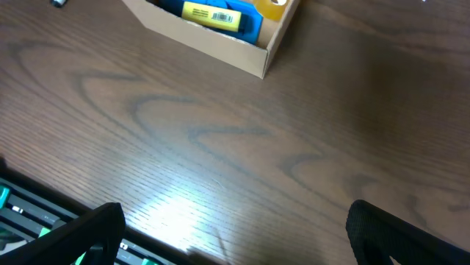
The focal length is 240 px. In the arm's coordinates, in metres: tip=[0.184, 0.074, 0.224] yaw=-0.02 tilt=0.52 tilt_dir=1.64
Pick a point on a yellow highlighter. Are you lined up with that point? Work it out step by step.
Yellow highlighter: at (222, 18)
Spot straight below the gripper: (242, 172)
Offset right in the image ≈ -0.024 m
Offset up in the image ≈ 0.197 m
Image right, in the arm's axes = (cos(yaw), sin(yaw)) = (cos(-0.02), sin(-0.02)) = (1.000, -0.020)
Image up, in the arm's axes = (-sin(yaw), cos(yaw)) = (0.020, 1.000)
Move = offset right × image right + offset up × image up = -0.024 × (1.000, -0.020) + 0.197 × (0.020, 1.000) = (-0.020, 0.197) m
Target = tip + move = (0.184, 0.074) + (-0.020, 0.197) = (0.164, 0.271) m
Length of the move = √((-0.020)² + 0.197²) = 0.198 m
Lined up (within 0.02 m)? 0.198 ≥ 0.02, so no
